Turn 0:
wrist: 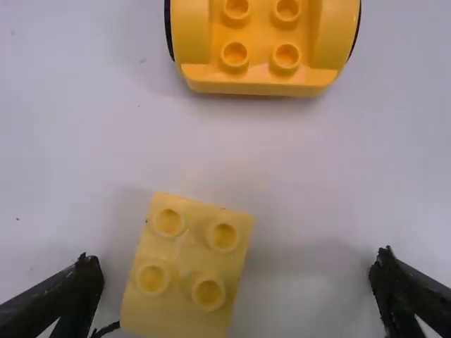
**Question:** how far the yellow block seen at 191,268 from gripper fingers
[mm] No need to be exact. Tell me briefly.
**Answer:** approx 19 millimetres

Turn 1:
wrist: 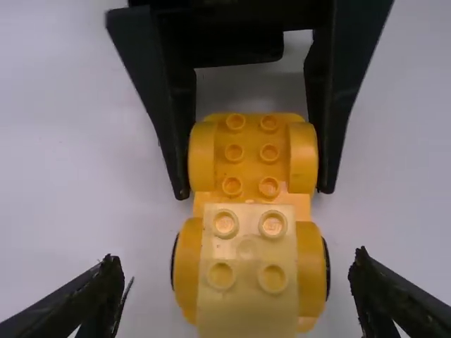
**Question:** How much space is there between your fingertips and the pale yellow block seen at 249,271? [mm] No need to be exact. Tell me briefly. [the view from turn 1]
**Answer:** My estimate: 6 millimetres.

